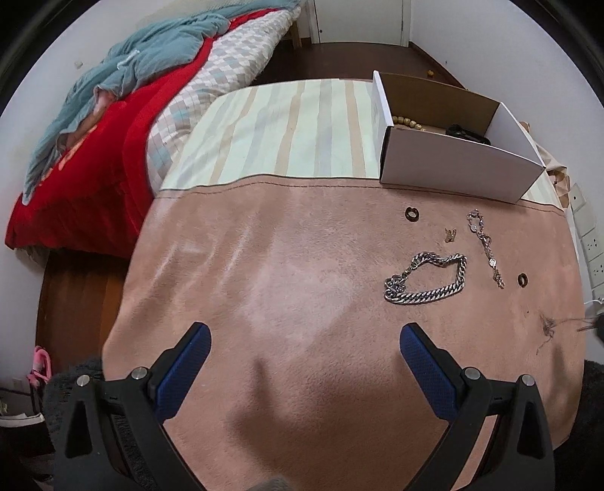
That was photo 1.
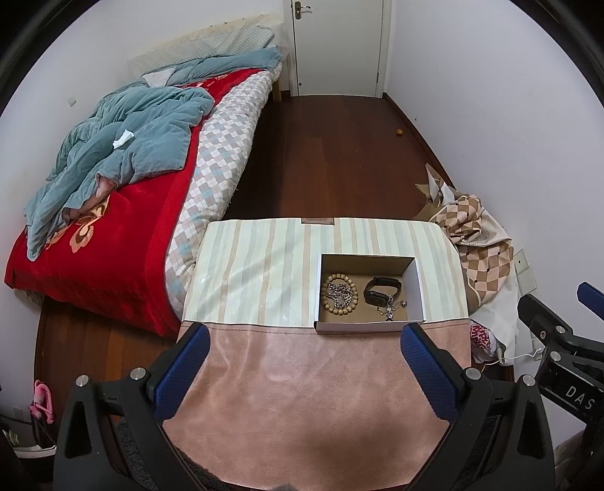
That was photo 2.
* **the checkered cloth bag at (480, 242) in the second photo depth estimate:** 685 mm.
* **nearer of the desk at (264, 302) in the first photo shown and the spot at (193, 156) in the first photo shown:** The desk at (264, 302) in the first photo shown.
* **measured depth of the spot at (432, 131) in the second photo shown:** 1182 mm.
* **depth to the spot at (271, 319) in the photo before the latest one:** 169 mm.
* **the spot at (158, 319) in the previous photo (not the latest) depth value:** 177 mm.
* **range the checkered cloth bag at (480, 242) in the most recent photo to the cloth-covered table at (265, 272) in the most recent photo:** 779 mm.
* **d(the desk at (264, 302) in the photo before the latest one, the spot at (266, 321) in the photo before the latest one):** 15 mm.
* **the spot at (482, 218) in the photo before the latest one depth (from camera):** 179 mm.
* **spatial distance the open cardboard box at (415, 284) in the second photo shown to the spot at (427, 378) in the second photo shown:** 320 mm.
